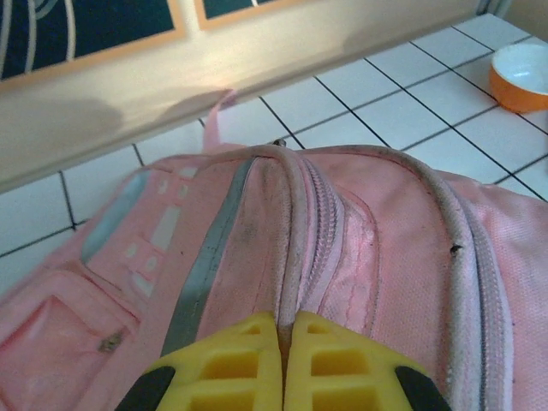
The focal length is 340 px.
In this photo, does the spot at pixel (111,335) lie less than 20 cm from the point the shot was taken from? No.
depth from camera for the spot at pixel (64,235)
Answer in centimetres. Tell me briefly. Close to 38.9 cm.
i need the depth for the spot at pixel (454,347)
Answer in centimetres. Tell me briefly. The depth is 10.4 cm.
